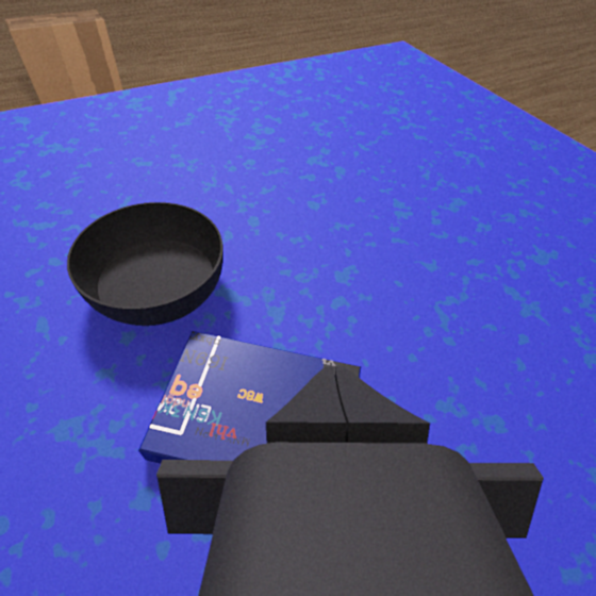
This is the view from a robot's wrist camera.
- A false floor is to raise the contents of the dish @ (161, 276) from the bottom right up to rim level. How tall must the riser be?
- about 0.022 m
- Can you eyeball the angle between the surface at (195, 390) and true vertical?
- about 90 degrees
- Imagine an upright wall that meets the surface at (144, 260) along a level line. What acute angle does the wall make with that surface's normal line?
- about 0 degrees
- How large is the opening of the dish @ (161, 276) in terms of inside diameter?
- about 0.070 m
